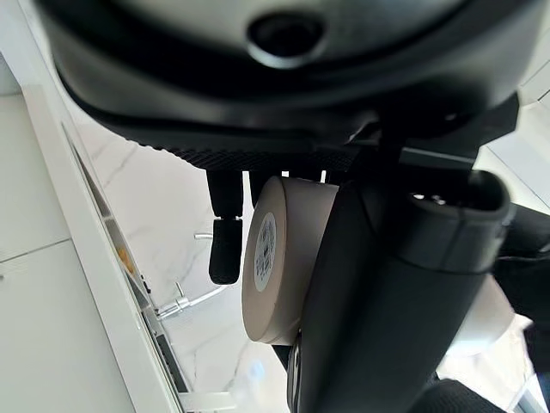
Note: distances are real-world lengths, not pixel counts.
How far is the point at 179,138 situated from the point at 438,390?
10.1 centimetres

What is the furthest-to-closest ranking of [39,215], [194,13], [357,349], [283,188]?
[39,215]
[283,188]
[357,349]
[194,13]

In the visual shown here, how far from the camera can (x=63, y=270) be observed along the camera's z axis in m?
0.42

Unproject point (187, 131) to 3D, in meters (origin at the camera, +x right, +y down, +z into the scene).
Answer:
(-0.023, -0.020, 0.061)

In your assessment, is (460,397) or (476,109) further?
(460,397)

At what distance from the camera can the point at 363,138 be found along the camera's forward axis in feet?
0.20

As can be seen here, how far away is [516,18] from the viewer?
0.04 m

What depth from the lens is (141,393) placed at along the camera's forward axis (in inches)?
13.74

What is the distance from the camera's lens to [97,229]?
43.7 centimetres

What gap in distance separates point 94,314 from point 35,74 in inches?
20.43

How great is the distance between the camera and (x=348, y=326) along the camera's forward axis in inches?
2.37

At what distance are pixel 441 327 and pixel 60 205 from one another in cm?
56.3

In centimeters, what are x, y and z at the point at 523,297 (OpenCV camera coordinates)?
(12.1, 4.2, 13.1)

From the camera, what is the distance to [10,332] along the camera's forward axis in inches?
14.37

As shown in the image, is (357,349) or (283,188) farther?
(283,188)

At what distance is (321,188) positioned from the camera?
0.10 meters

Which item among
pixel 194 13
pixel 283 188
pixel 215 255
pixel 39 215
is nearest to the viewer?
pixel 194 13

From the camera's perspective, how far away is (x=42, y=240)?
0.43 meters

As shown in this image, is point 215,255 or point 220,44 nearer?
point 220,44

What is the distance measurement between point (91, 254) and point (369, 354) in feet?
1.58

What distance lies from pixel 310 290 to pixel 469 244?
0.04 meters

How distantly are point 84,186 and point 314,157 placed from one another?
55.8 centimetres

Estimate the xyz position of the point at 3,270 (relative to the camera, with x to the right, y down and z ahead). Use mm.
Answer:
(-440, 86, 395)
